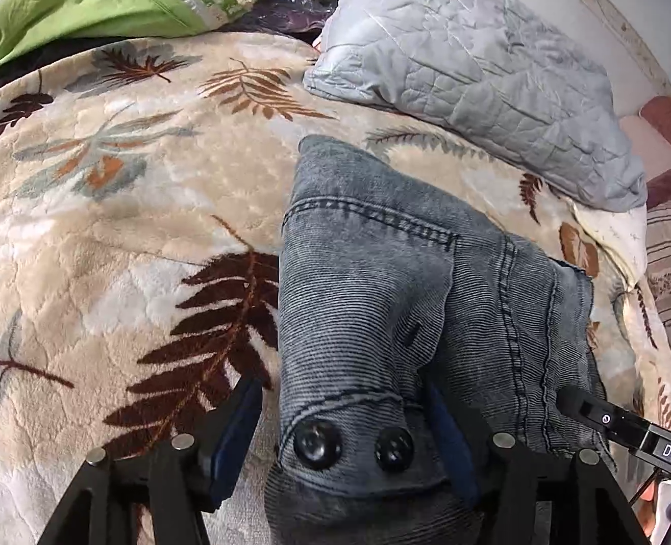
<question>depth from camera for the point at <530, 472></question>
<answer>54 mm</answer>
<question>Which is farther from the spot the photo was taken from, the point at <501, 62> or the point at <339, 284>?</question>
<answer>The point at <501, 62></answer>
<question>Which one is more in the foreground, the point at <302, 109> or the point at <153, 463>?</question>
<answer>The point at <153, 463></answer>
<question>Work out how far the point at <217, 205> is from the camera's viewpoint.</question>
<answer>183 mm</answer>
